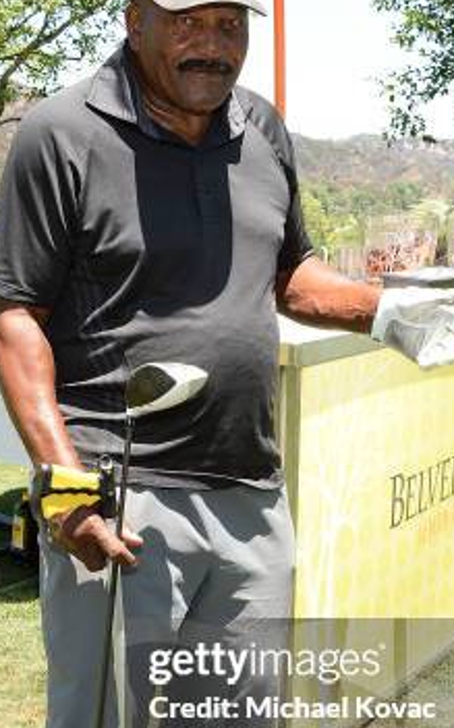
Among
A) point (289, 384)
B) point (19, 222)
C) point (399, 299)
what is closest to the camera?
point (19, 222)

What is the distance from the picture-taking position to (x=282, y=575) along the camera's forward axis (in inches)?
112

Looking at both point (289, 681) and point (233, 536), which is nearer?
point (233, 536)

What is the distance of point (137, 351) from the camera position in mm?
2498

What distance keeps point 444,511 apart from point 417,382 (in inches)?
24.9

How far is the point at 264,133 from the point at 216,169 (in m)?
0.26

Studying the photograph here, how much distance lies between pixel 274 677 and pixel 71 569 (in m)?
0.68

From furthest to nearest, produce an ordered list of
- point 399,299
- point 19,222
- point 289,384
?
point 289,384
point 399,299
point 19,222

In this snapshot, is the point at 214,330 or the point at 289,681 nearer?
the point at 214,330

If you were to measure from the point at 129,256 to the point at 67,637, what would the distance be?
818 mm

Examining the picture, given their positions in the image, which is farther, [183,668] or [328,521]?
[328,521]

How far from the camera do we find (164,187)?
2510 mm

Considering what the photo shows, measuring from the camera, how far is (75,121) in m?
2.46

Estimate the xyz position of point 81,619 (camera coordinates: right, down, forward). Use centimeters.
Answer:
(-31, 54, 254)

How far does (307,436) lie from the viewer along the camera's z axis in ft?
11.7

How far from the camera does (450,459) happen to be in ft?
14.9

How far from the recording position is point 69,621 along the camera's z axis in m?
2.55

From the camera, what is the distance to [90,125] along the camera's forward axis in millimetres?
2466

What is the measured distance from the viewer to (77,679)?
2551mm

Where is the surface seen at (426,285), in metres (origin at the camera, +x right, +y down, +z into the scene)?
(0.71, -0.28, 4.35)

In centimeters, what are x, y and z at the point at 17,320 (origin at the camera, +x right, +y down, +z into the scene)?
(-42, -9, 243)

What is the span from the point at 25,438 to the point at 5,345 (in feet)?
0.63

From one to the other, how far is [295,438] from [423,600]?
1.32 meters
